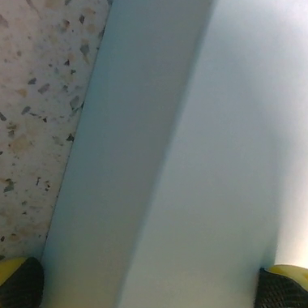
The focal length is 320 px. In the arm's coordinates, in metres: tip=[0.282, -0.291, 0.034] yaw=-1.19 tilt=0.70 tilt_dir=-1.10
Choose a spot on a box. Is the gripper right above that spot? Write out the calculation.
Box: at (214, 155)
Going straight down, the gripper lands at: (153, 278)
Offset right in the picture ≈ 0.006 m
Offset up in the picture ≈ 0.042 m
Picture right, in the arm's axes = (cos(yaw), sin(yaw)) = (cos(-1.19), sin(-1.19)) = (0.372, -0.928)
Picture up, in the arm's axes = (-sin(yaw), cos(yaw)) = (0.928, 0.372)
Move = offset right × picture right + offset up × picture up = 0.006 × (0.372, -0.928) + 0.042 × (0.928, 0.372) = (0.041, 0.010) m
Goal = tip + move = (0.282, -0.291) + (0.041, 0.010) = (0.323, -0.281) m
Distance to move = √(0.041² + 0.010²) = 0.042 m
Lined up (within 0.02 m)? 0.042 ≥ 0.02, so no
